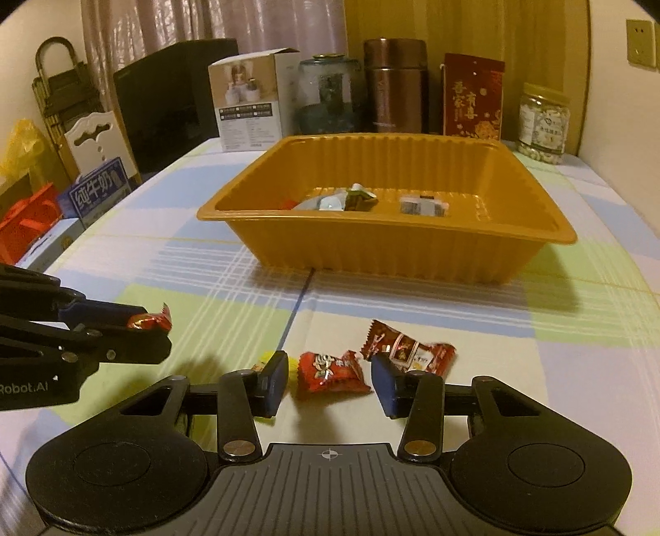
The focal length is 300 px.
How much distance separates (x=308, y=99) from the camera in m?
0.455

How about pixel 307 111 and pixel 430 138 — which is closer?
pixel 430 138

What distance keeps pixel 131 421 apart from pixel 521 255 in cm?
22.2

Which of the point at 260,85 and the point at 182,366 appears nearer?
the point at 182,366

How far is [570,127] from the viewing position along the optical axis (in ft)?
1.424

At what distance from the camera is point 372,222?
7.05 inches

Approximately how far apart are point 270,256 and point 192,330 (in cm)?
8.6

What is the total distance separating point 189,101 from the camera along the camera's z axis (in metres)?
0.648

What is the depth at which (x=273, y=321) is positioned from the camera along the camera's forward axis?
21.5 cm

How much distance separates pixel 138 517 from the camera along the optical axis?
0.104ft

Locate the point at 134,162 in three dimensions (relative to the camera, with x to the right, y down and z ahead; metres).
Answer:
(-0.636, -0.399, 0.804)

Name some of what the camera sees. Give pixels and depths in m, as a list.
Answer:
- small red snack packet (332, 371): 0.158 m
- orange tray (413, 243): 0.197 m
- dark red wrapped candy (406, 349): 0.166 m

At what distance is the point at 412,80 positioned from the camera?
1.335ft

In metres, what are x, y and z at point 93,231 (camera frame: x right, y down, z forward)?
(-0.356, -0.081, 0.362)

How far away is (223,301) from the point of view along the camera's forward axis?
23.3 centimetres

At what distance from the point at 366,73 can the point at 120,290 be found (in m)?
0.487

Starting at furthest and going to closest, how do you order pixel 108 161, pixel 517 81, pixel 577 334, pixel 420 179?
pixel 108 161, pixel 517 81, pixel 420 179, pixel 577 334

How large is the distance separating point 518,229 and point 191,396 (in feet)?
0.616
